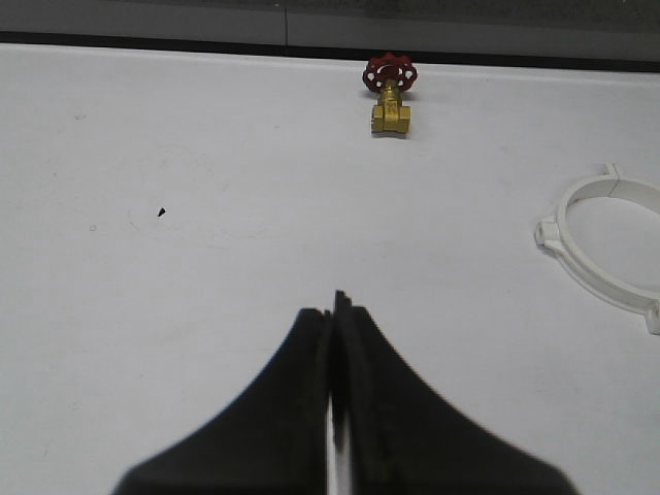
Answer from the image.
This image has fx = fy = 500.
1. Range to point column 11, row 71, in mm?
523
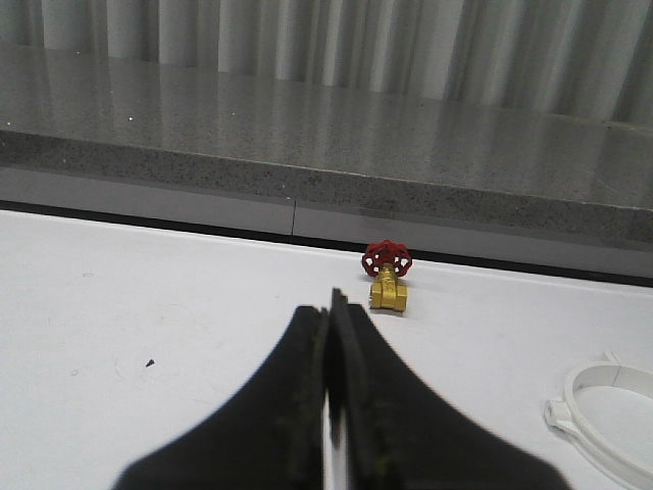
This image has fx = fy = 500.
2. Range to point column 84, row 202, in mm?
604
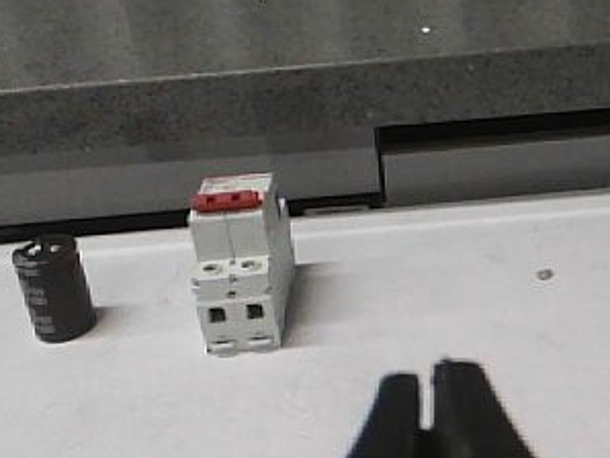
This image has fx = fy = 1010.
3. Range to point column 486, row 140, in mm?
585
